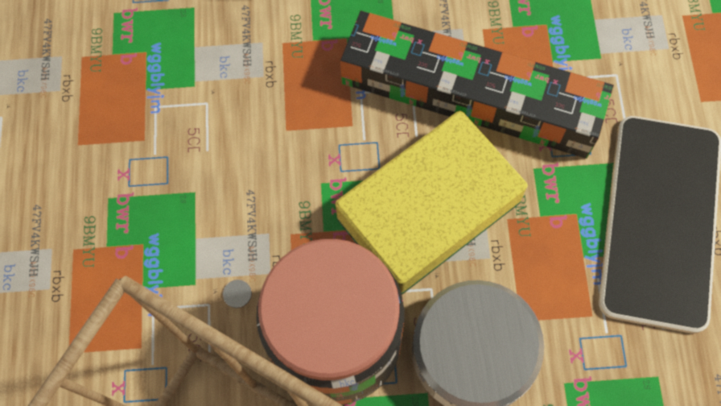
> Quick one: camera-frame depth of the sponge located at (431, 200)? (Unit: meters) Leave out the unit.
0.605
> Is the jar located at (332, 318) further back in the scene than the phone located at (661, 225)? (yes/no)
no
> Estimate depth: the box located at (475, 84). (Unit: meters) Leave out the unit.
0.630
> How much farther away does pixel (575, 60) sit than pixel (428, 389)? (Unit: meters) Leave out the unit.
0.096
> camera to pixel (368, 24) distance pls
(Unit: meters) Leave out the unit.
0.648
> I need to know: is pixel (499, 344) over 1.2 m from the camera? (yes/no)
no
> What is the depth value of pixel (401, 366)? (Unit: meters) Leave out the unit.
0.603
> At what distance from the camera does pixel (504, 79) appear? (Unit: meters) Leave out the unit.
0.631
